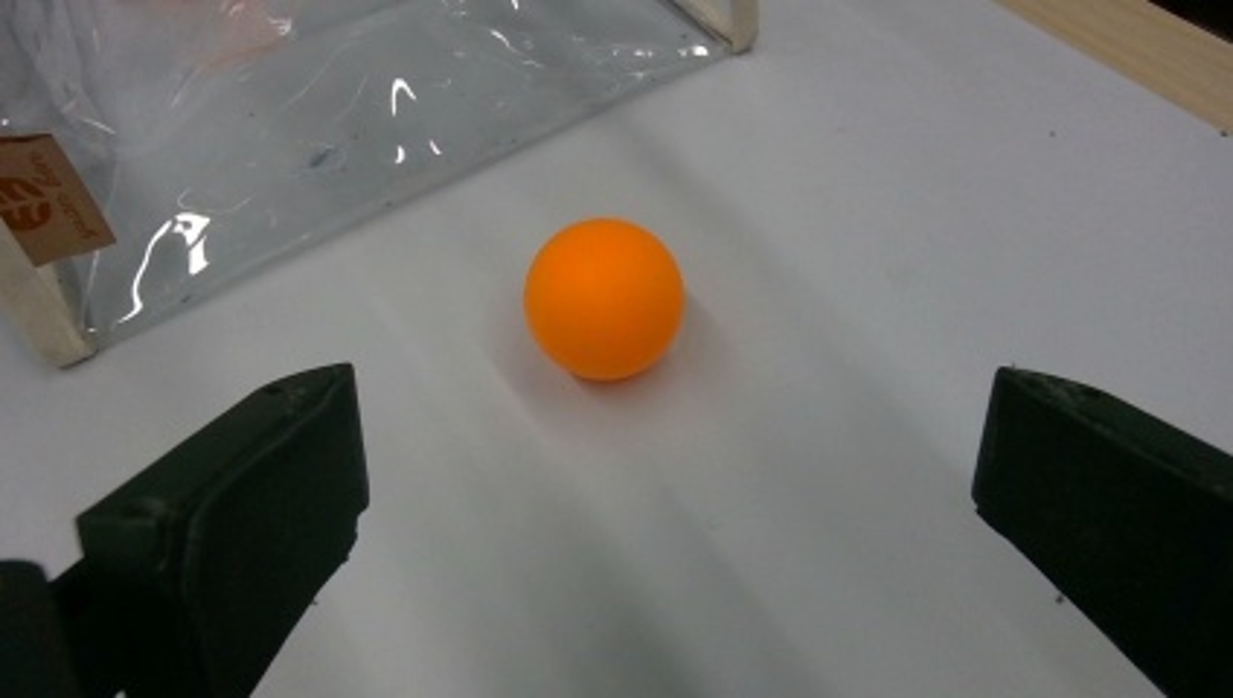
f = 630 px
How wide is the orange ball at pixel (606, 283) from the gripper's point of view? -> About 0.038 metres.
